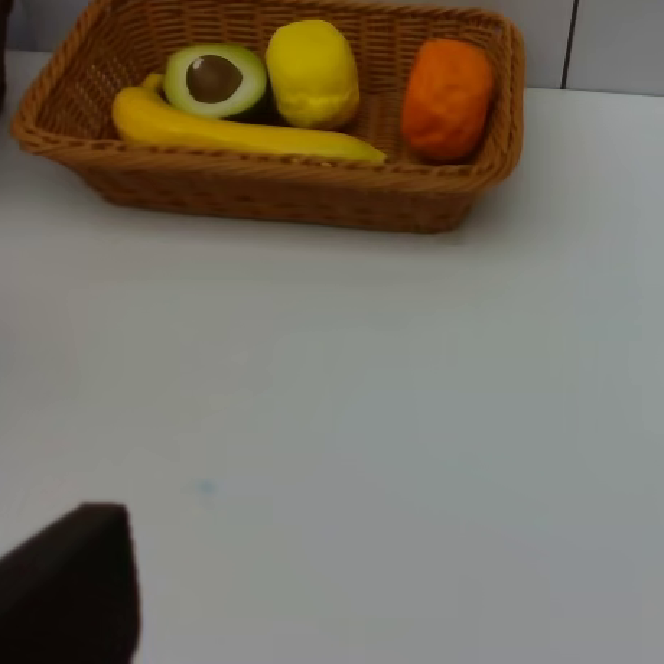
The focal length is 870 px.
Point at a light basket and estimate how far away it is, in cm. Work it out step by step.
Location: (272, 204)
Edges: (30, 87), (523, 127)
Size in the image = √((523 - 30)² + (127 - 87)²) = 495 px
True size ≈ 29.5 cm
Distance = focal length · true size / size in the image = 870 · 29.5 / 495 = 51.8 cm
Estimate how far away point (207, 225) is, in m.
0.56
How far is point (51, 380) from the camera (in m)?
0.47
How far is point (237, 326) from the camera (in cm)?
49.8
